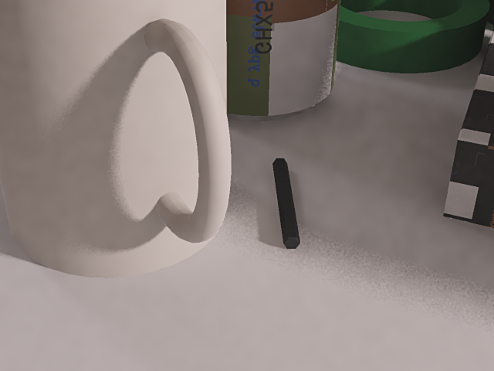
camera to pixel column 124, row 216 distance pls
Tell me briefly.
Its depth is about 270 millimeters.
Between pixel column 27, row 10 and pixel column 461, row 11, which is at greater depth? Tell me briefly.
Pixel column 461, row 11 is the more distant one.
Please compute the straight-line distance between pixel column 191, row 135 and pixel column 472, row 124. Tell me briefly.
~113 millimeters
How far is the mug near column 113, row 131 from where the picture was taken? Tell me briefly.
Estimated at 250 millimeters.
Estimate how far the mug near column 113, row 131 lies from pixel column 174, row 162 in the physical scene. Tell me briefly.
Estimated: 26 millimeters.
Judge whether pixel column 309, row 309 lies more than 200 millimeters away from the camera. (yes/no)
yes
